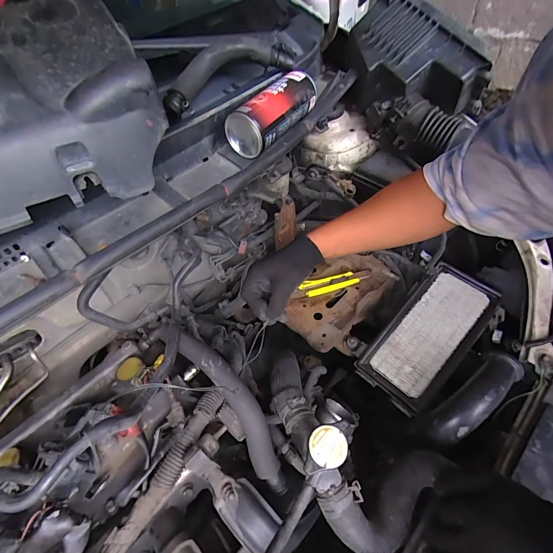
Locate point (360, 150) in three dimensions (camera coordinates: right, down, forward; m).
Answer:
(0.173, -0.259, 0.664)

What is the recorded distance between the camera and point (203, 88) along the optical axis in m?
0.512

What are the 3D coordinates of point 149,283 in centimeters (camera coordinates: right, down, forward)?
(-29.1, 1.5, 73.8)

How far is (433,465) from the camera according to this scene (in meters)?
0.419

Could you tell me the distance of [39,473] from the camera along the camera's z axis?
332mm

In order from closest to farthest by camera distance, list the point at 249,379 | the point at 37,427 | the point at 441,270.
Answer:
1. the point at 37,427
2. the point at 249,379
3. the point at 441,270

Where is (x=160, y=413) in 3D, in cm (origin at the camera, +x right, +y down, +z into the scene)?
(-15.5, 18.4, 43.2)

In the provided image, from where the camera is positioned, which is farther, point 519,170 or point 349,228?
point 349,228

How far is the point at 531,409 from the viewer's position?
1.497 feet

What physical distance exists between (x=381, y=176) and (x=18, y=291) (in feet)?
1.872

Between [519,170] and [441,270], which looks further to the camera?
[441,270]

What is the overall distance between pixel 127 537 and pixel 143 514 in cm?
2.5

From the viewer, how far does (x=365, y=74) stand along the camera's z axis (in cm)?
59.2

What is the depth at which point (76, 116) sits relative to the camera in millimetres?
307

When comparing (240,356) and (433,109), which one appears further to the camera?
(433,109)

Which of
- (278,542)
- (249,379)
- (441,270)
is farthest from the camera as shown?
(441,270)

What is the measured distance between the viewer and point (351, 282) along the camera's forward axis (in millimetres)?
680

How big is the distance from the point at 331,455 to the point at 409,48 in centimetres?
63.5

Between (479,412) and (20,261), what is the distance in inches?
24.29

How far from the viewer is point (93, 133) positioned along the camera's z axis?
31.1 cm

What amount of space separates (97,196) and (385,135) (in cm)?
58.2

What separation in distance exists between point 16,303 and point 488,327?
26.08 inches

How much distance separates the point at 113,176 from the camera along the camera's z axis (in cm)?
33.7
